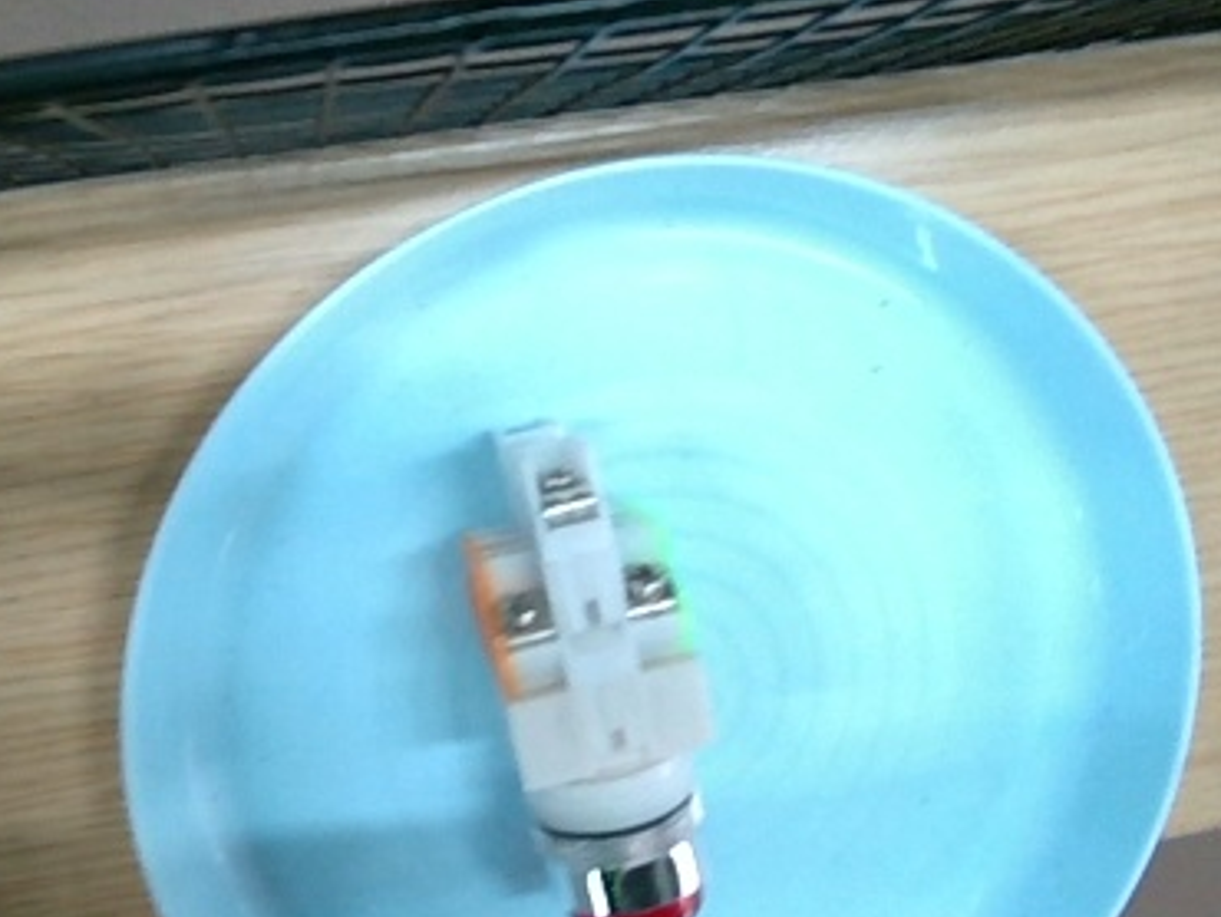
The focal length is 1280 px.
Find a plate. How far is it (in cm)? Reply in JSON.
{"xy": [902, 463], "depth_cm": 22.3}
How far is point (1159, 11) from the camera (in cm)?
17.8
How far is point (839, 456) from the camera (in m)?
0.222
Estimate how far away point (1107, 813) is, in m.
0.230
